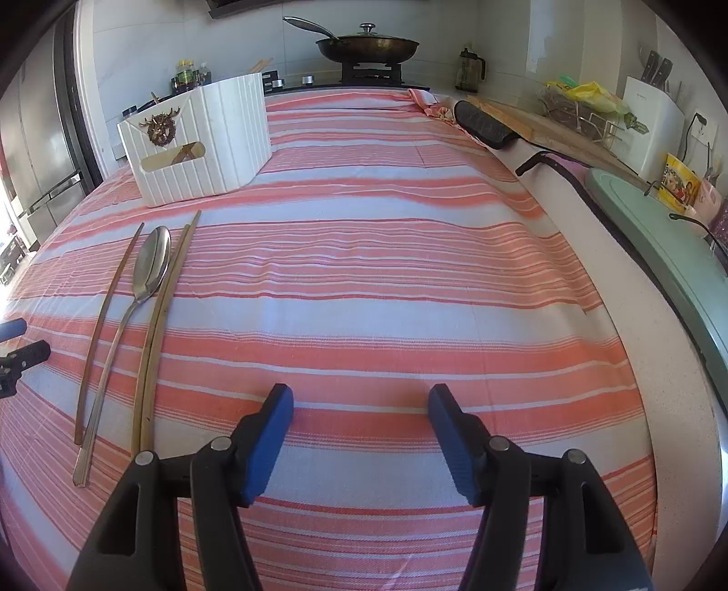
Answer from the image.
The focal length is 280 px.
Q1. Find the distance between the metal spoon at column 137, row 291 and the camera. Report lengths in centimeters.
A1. 15.9 cm

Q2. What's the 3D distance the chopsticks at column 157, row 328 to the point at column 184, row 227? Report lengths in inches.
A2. 4.6 in

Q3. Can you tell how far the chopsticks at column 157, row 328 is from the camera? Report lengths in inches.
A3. 5.6 in

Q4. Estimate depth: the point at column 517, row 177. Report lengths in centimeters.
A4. 25.3 cm

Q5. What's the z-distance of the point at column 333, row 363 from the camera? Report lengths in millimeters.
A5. 133 mm

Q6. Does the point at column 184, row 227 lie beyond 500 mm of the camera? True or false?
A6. false

